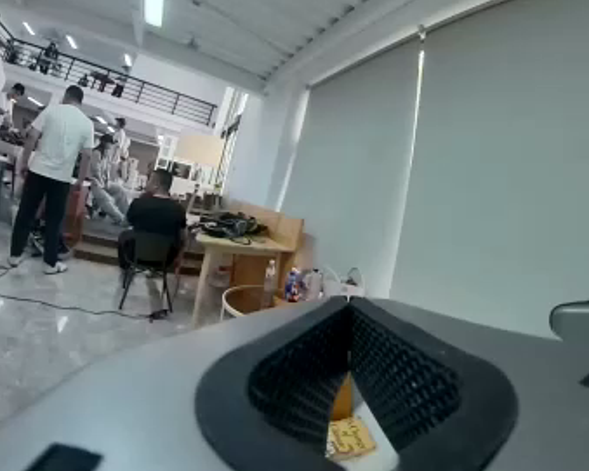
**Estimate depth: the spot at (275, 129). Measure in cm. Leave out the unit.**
300.2

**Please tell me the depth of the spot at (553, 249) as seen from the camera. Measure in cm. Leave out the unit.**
80.2

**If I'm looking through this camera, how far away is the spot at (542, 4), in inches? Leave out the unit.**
24.8

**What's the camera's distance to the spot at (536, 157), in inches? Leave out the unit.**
33.2

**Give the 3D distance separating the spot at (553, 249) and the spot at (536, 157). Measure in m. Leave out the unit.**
0.426

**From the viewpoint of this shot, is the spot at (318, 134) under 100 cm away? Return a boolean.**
false

